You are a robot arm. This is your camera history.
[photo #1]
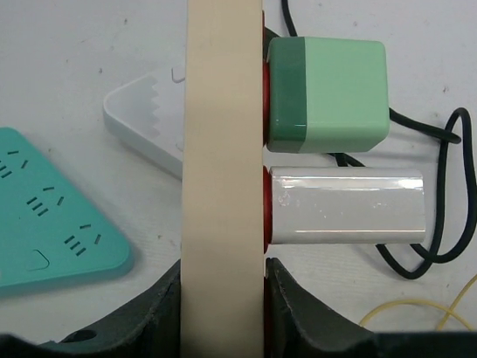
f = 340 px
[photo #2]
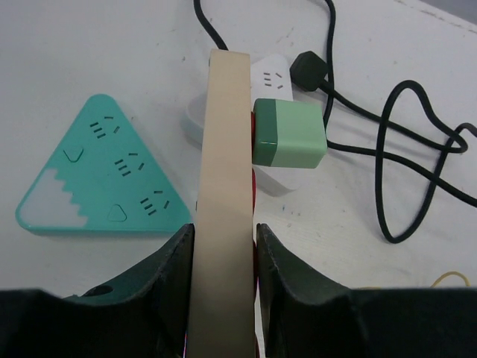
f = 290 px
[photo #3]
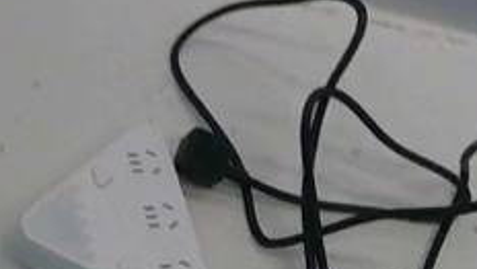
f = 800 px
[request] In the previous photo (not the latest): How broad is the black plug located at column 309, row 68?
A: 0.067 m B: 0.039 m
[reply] B
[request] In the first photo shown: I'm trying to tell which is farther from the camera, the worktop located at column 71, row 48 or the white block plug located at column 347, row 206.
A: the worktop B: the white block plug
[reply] A
